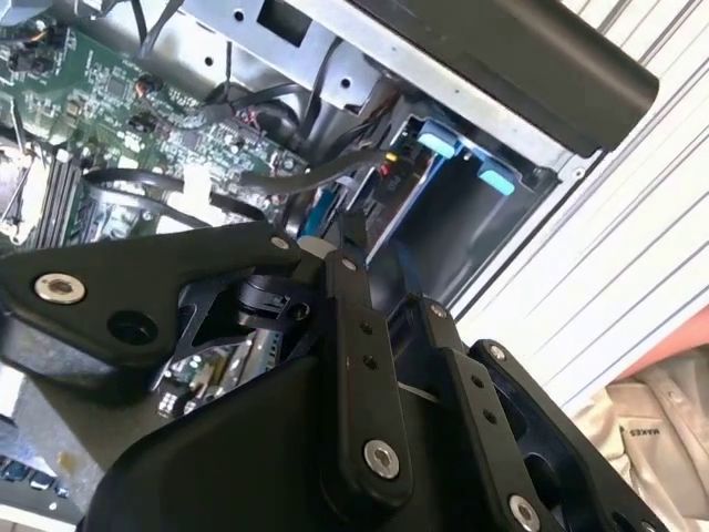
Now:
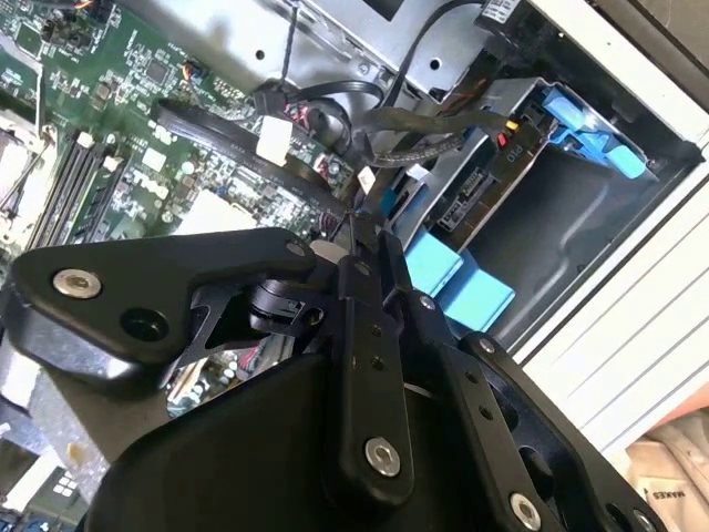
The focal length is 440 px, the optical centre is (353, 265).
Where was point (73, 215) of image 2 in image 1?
[66, 219]
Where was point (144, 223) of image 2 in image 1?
[129, 222]
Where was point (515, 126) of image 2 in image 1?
[394, 158]
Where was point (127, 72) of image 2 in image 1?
[91, 90]
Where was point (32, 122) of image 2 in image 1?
[15, 141]
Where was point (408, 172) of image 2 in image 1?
[338, 180]
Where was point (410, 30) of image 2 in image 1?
[318, 53]
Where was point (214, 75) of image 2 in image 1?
[168, 87]
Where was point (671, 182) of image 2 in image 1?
[542, 196]
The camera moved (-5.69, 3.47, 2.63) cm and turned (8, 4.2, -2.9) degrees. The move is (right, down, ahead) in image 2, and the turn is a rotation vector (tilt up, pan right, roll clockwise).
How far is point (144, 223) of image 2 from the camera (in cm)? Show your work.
In image 1: (129, 222)
Lens distortion: small
With the camera's turn undone = (129, 222) rotated by (-8, -4.2, 2.9) degrees = (89, 271)
Parallax in x = 89 - 144 = -55 px
Pixels from centre = 89 - 353 = -264 px
Depth = (focal length * move right - pixels from centre * move ahead) / parallax = (440 * (-5.69) - (-264) * 2.63) / (-55) = (-2503.6 - (-694.32)) / (-55) = -1809.28 / (-55) = 32.9 cm
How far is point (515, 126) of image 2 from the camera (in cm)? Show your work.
In image 1: (394, 158)
Lens distortion: small
With the camera's turn undone = (394, 158) rotated by (-8, -4.2, 2.9) degrees = (365, 223)
Parallax in x = 365 - 515 = -150 px
Pixels from centre = 365 - 353 = 12 px
Depth = (focal length * move right - pixels from centre * move ahead) / parallax = (440 * (-5.69) - 12 * 2.63) / (-150) = (-2503.6 - 31.56) / (-150) = -2535.16 / (-150) = 16.9 cm
